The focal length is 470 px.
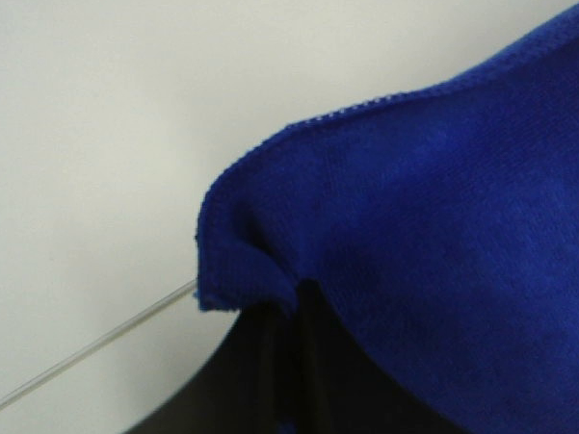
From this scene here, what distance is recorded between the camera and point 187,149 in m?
0.24

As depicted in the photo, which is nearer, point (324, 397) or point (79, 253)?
point (324, 397)

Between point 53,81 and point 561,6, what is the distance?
0.27 meters

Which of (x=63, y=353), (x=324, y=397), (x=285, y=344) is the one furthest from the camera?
(x=63, y=353)

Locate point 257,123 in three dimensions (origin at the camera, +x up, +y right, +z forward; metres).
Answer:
(0.047, -0.016, 0.236)

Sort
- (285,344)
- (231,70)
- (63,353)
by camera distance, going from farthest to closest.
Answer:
1. (231,70)
2. (63,353)
3. (285,344)

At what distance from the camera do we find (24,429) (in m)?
0.19

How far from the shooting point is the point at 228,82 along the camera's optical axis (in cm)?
25.0

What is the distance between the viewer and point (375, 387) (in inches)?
2.94

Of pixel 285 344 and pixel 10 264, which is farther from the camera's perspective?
pixel 10 264

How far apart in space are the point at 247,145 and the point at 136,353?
4.16 inches

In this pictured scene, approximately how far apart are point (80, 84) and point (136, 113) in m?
0.04

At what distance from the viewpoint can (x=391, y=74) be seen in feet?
0.77

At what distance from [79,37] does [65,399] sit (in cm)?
20.5

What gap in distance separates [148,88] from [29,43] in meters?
0.09

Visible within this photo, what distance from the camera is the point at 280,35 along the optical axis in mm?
257

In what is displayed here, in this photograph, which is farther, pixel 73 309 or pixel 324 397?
pixel 73 309

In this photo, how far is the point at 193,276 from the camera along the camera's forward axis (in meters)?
0.21

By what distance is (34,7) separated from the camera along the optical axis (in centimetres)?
30.0

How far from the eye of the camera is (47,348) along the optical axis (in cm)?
20.5

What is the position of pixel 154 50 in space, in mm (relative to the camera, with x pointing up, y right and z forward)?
(95, -77, 268)

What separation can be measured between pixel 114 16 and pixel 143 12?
0.02 metres

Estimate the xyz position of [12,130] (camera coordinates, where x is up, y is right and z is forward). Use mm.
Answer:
(48, -153, 260)
